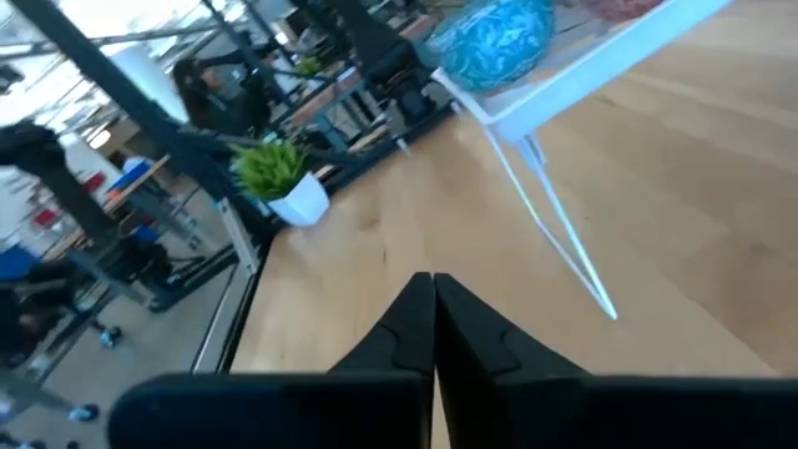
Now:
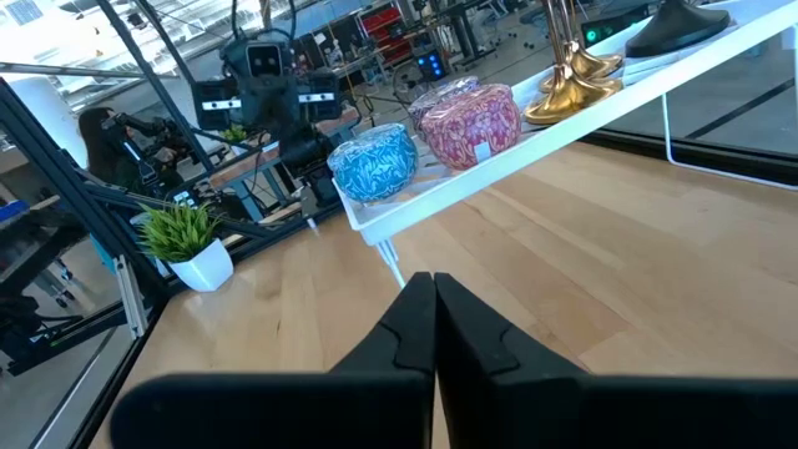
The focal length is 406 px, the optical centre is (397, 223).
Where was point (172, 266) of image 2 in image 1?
[270, 204]
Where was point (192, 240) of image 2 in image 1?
[285, 175]
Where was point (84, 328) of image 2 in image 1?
[208, 268]
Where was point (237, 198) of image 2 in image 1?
[320, 134]
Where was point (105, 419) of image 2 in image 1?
[236, 350]
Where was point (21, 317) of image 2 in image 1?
[156, 262]
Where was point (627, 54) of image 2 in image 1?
out of view
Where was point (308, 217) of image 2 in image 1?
[398, 138]
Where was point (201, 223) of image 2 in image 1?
[291, 157]
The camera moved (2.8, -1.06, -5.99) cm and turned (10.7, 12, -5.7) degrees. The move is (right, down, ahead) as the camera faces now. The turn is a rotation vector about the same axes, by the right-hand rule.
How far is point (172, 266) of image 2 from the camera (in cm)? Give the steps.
Same point in image 1: (270, 204)
Lens distortion: small
With the camera's turn undone = (270, 204) rotated by (-10.7, -12, 5.7) degrees = (166, 264)
Parallax in x = 166 - 172 = -6 px, too small to triangulate
Estimated depth ≈ 65.2 cm
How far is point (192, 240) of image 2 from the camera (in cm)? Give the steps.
Same point in image 1: (285, 175)
Lens distortion: small
With the camera's turn undone = (285, 175) rotated by (-10.7, -12, 5.7) degrees = (190, 234)
Parallax in y = 234 - 240 = -6 px, too small to triangulate
Estimated depth ≈ 64.1 cm
